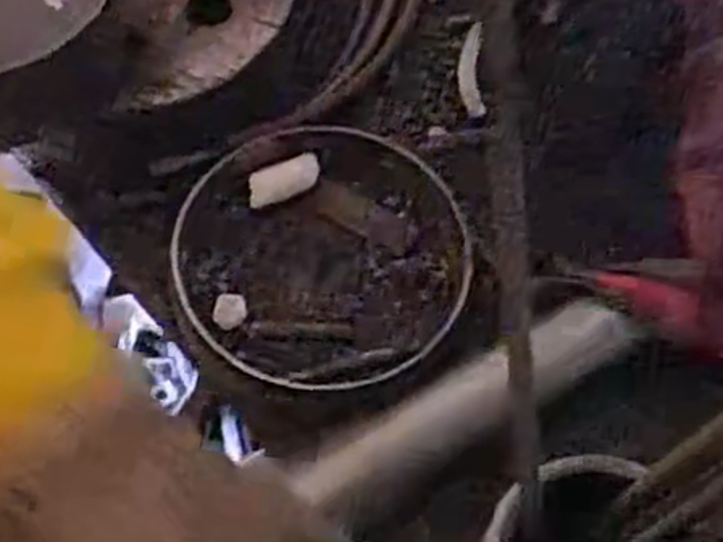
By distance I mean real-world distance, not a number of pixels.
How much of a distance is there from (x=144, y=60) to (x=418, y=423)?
13.3 cm

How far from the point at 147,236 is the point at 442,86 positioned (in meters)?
0.114

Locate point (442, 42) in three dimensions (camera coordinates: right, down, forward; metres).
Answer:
(0.029, -0.081, 0.388)

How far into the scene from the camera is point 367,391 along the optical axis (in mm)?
315

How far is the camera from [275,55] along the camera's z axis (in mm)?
392

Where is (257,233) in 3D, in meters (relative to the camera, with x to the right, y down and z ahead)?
(-0.033, -0.012, 0.353)

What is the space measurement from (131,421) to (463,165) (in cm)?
17.7

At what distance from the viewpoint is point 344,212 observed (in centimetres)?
35.6

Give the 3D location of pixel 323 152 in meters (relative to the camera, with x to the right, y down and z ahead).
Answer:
(-0.012, -0.039, 0.357)

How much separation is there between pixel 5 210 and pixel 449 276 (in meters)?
0.165

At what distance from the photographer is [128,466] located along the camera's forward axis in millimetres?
207

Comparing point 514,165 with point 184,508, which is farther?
point 514,165

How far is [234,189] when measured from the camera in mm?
355

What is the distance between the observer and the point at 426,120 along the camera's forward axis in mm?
373

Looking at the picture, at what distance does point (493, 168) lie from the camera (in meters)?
0.355

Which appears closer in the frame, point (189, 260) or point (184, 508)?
point (184, 508)

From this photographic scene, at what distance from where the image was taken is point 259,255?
1.147ft

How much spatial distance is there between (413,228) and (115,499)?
0.560ft

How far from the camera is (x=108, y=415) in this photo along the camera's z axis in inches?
8.28
